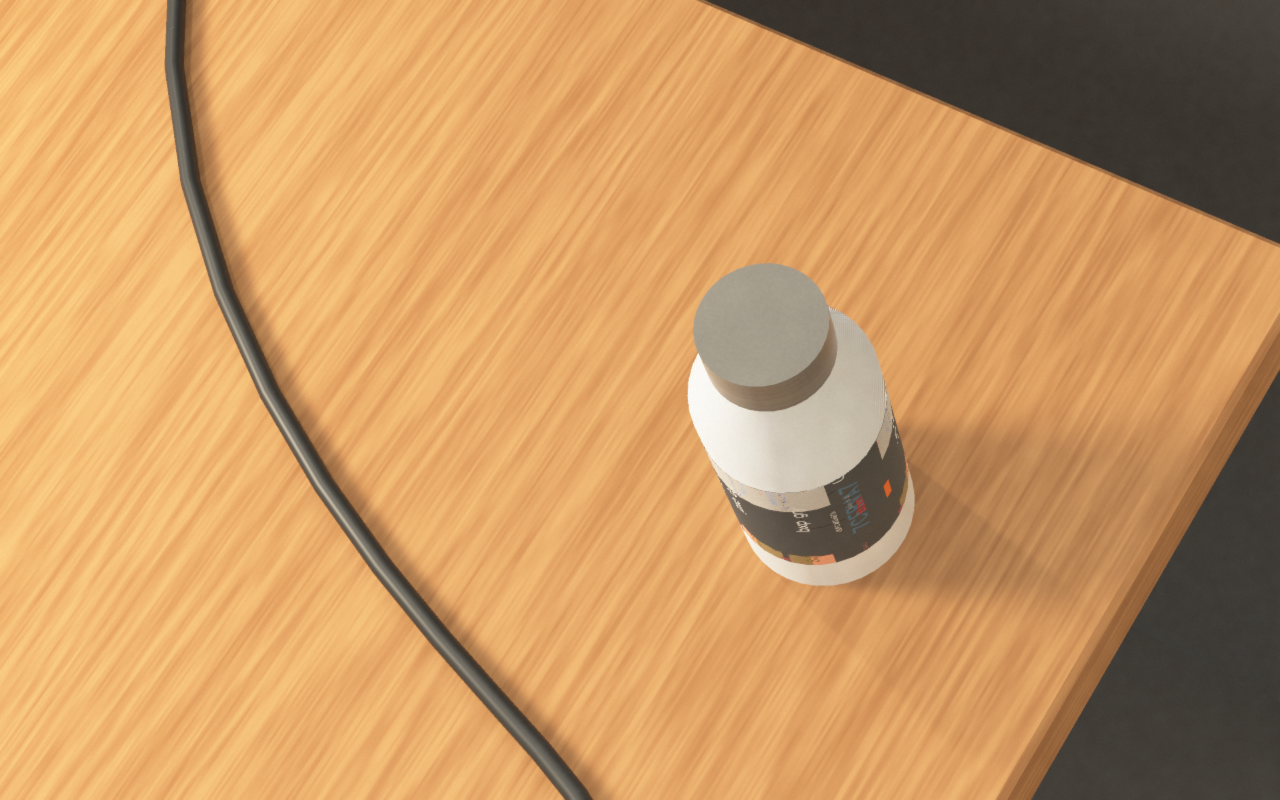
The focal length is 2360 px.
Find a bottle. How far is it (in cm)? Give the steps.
Position in the image: (799, 426)
Opposite edges: (707, 454), (887, 394)
Span in pixels = √((887 - 707)² + (454 - 394)²) = 190 px
Actual span ≈ 4.3 cm
Depth = focal length · actual span / span in pixels = 2360 · 4.3 / 190 = 53.4 cm
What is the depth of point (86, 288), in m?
0.68
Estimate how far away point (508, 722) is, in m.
0.59
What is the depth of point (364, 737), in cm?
60.3
